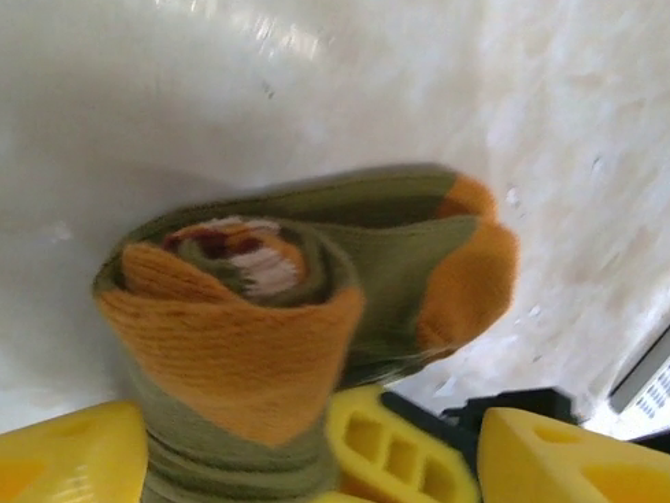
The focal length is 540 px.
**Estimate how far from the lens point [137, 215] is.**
~12.0 cm

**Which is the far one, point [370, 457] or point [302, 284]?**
point [370, 457]

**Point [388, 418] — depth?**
~15.5 cm

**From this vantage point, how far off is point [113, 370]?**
~13.8 cm

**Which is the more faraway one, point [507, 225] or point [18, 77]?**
point [507, 225]

